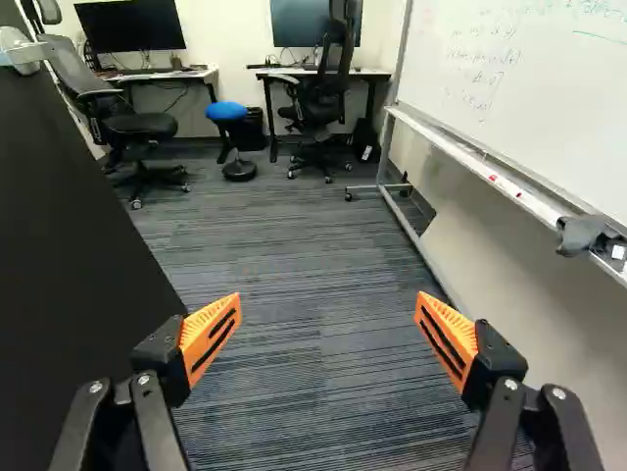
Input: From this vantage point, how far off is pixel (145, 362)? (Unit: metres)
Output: About 0.111 metres.
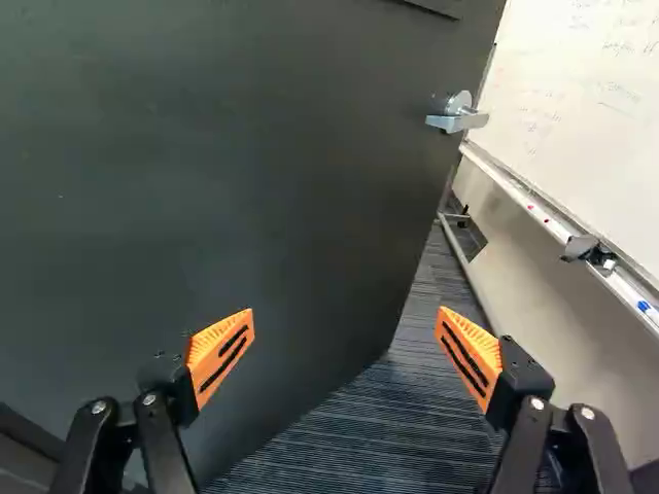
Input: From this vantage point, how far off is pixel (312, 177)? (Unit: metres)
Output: About 0.435 metres.
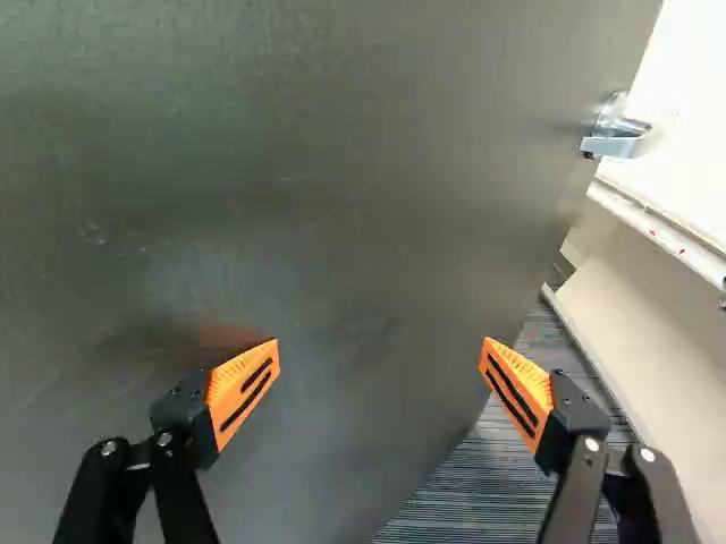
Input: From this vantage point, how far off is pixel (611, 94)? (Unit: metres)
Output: About 0.334 metres.
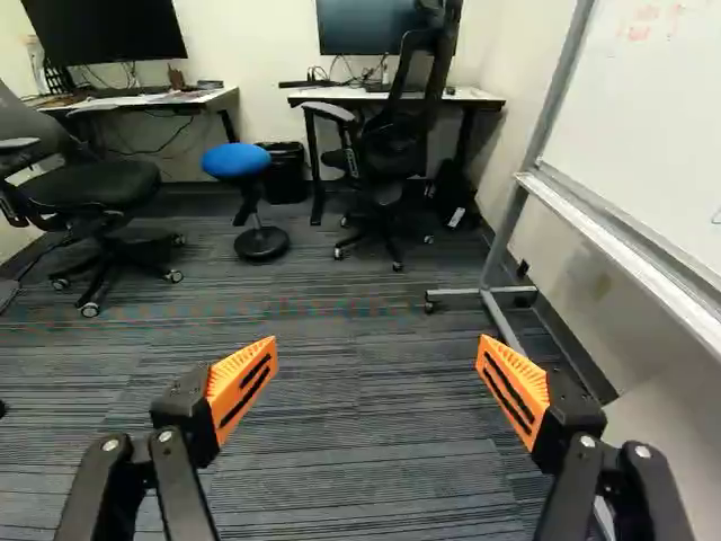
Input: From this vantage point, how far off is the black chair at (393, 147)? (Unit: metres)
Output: About 1.252 metres.
